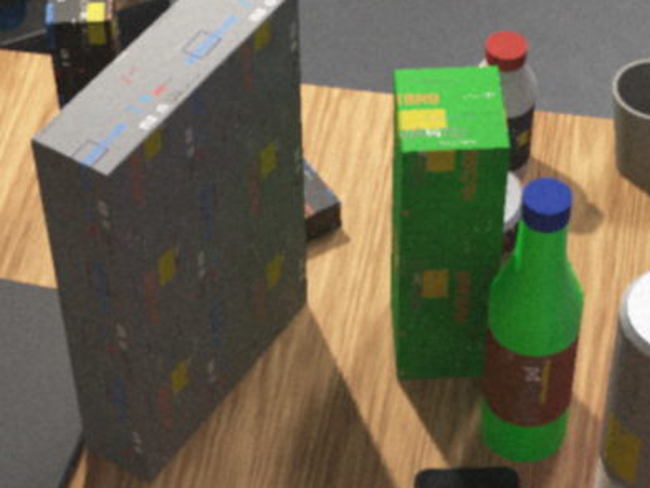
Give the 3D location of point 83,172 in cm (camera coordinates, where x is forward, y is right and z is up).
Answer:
(109.0, -13.6, 4.0)

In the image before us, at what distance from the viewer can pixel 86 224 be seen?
1.125 m

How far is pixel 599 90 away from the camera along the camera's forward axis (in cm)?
290.3

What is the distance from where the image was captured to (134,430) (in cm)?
126.2

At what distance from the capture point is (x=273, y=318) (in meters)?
1.363

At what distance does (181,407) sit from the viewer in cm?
129.1

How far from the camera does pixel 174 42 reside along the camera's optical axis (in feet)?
3.780

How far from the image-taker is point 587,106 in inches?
113.38

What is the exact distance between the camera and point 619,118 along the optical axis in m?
1.439

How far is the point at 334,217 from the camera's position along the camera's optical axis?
1.442 meters
